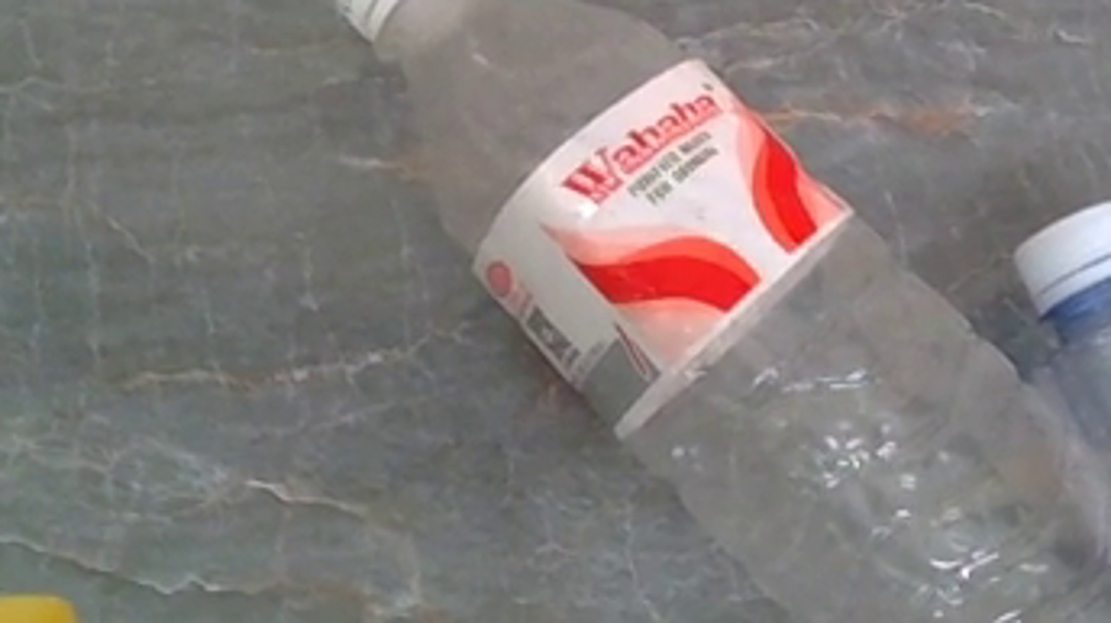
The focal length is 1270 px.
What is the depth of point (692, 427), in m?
0.25
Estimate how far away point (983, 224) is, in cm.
34.8
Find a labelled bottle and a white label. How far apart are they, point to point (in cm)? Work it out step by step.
Labelled bottle: at (967, 563), depth ≈ 24.0 cm
White label: at (666, 221), depth ≈ 24.7 cm
Offset in the image plane ≈ 8.6 cm
Depth offset = 24.7 − 24.0 = 0.7 cm
Straight-line distance = √(offset in the image plane² + depth offset²) = √(8.6² + 0.7²) = 8.6 cm
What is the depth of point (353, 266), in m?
0.29
